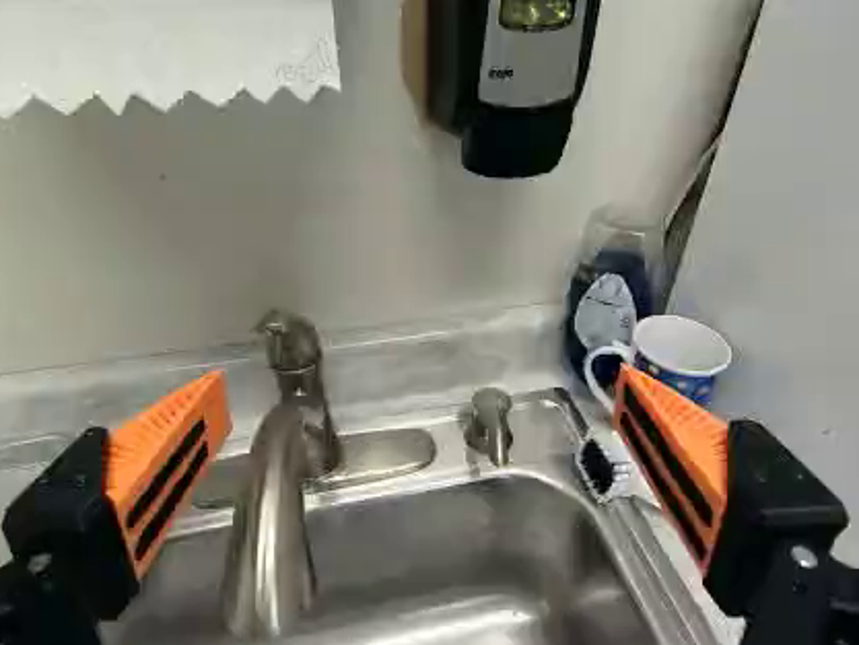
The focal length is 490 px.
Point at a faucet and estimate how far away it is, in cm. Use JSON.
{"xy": [295, 448], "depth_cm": 32.2}
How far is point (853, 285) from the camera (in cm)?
35.9
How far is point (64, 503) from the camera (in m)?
0.11
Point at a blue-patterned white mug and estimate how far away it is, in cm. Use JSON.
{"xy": [678, 351], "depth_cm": 47.8}
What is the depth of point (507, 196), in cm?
53.1
